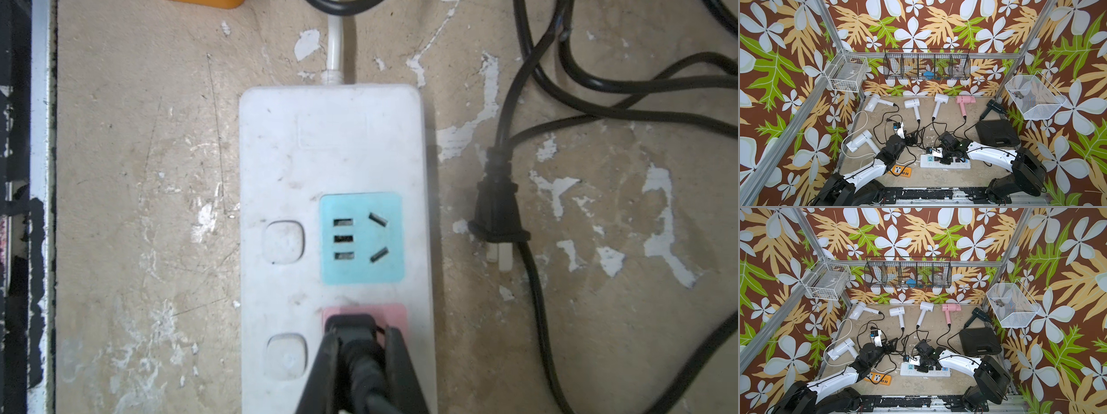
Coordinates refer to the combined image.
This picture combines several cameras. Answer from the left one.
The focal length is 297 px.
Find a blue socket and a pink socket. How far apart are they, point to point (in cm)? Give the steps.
Blue socket: at (360, 237), depth: about 11.7 cm
Pink socket: at (398, 314), depth: about 11.5 cm
Offset across the image: about 3.1 cm
Depth offset = 11.7 - 11.5 = 0.2 cm
Total distance = sqrt(offset across the image^2 + depth offset^2) = sqrt(3.1^2 + 0.2^2) = 3.1 cm
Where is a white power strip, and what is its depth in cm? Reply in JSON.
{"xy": [330, 136], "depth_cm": 12.1}
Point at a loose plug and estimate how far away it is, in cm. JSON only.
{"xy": [498, 214], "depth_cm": 13.0}
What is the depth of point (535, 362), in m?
0.15
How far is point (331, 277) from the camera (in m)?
0.12
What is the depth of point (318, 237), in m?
0.12
